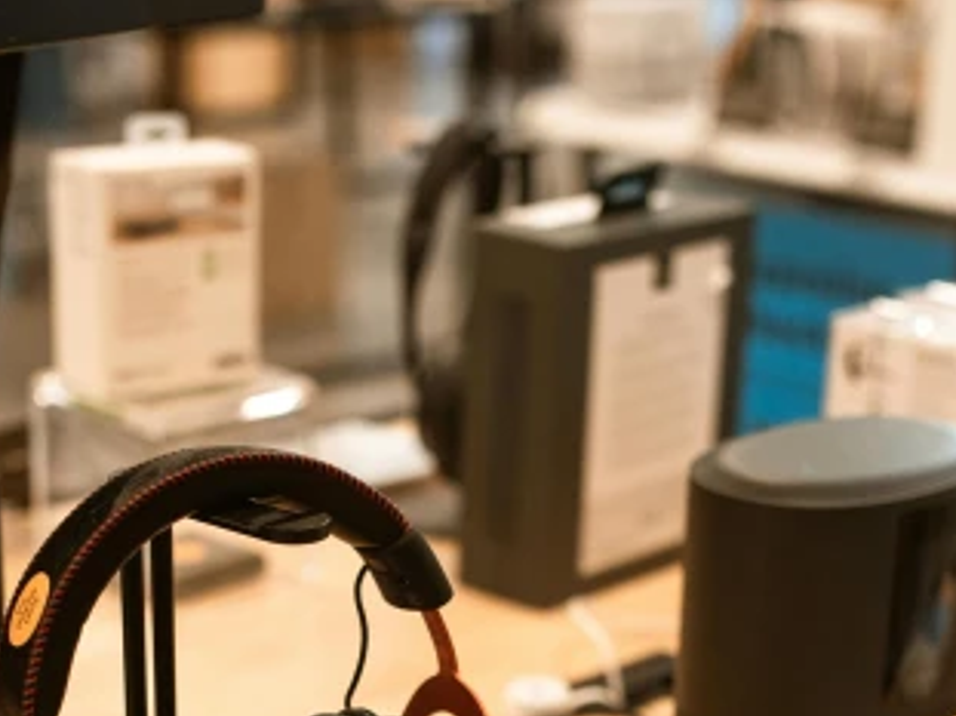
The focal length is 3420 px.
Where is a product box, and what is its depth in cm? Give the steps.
Pixel: (594, 385)
Edges: (530, 603), (659, 195)
Size in pixels = √((659 - 530)² + (603 - 195)²) = 428 px
Real size ≈ 21.9 cm
Distance from the camera = focal length · real size / size in pixels = 3420 · 21.9 / 428 = 175.0 cm
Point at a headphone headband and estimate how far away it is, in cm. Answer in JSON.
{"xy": [232, 508], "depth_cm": 112.2}
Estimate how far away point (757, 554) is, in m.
1.43
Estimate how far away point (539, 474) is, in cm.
173.3
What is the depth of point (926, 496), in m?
1.43
